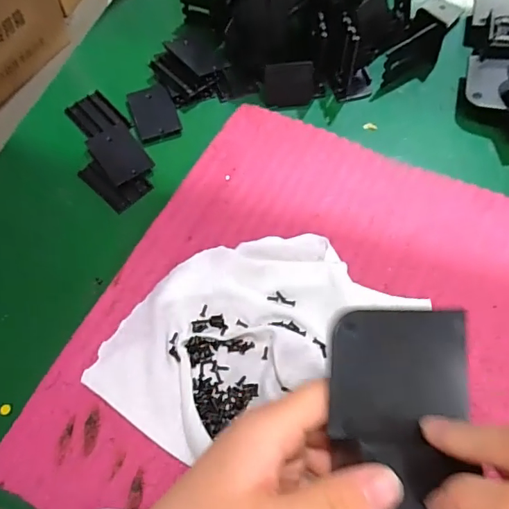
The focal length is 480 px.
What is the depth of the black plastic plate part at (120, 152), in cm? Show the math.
Edges: (104, 131), (135, 178)
Real size ≈ 4.6 cm
Apparent size = √((135 − 104)² + (178 − 131)²) = 56 px
Depth = focal length × real size / apparent size = 480 × 4.6 / 56 = 39.4 cm
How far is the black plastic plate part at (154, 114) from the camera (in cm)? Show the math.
Edges: (145, 88), (162, 139)
Real size ≈ 4.5 cm
Apparent size = √((162 − 145)² + (139 − 88)²) = 54 px
Depth = focal length × real size / apparent size = 480 × 4.5 / 54 = 40.0 cm
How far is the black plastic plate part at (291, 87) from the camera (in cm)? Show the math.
Edges: (261, 84), (315, 84)
Real size ≈ 4.5 cm
Apparent size = 315 − 261 = 54 px
Depth = focal length × real size / apparent size = 480 × 4.5 / 54 = 40.0 cm
